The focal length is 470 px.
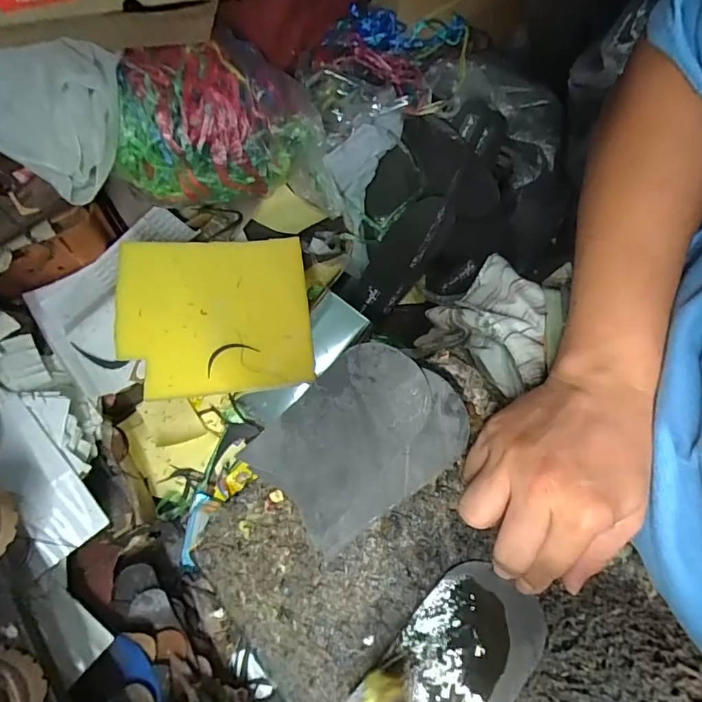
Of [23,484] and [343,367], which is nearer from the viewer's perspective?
[343,367]

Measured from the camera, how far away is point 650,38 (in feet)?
0.94

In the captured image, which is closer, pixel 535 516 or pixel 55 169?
pixel 535 516

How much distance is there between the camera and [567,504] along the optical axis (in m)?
0.24

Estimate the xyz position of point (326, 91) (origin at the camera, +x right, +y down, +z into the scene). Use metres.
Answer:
(-0.037, -0.390, 0.707)

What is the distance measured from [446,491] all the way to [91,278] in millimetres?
694

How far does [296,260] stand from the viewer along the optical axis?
0.72 metres

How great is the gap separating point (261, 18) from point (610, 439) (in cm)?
70.8

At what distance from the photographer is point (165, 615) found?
2.193 ft

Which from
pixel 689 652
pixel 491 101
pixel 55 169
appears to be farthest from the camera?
pixel 491 101

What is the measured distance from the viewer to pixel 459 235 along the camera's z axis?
0.84m

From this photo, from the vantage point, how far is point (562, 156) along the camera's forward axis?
77.5cm

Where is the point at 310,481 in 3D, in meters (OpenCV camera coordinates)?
(-0.027, 0.088, 0.316)

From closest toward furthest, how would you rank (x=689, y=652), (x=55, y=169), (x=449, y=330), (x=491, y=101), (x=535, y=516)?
(x=535, y=516), (x=689, y=652), (x=449, y=330), (x=55, y=169), (x=491, y=101)

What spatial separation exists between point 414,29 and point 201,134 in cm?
40.1

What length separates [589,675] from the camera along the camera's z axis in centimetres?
29.1

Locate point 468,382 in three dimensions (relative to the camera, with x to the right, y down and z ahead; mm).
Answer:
(83, 23, 332)

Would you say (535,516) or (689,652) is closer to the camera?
(535,516)

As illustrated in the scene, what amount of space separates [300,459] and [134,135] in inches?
19.80

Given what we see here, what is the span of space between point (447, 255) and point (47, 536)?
741 millimetres

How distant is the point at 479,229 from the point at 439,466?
625 millimetres

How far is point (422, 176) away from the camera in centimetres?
79.2

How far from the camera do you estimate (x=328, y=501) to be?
313 millimetres
